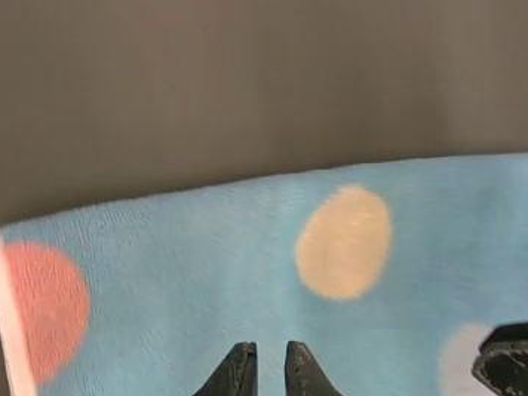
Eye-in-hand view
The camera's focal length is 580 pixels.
the towel at (387, 266) offset from gripper (L/R) - 5.1 centimeters to the right
fingertips to the towel at (387, 266) along approach axis - 8.5 centimeters
